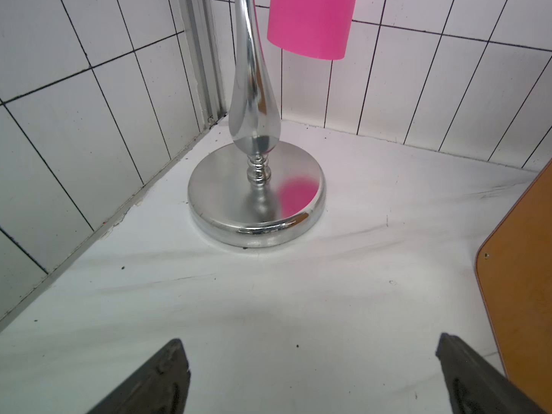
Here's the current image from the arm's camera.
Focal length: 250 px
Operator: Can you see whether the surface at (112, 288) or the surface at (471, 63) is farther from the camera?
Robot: That's the surface at (471, 63).
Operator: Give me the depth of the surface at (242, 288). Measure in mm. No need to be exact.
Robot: The camera is 213 millimetres from the surface at (242, 288).
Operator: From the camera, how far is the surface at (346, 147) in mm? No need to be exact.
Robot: Close to 351 millimetres.
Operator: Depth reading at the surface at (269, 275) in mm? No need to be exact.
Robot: That's 221 millimetres.
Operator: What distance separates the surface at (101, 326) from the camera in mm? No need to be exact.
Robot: About 197 millimetres.
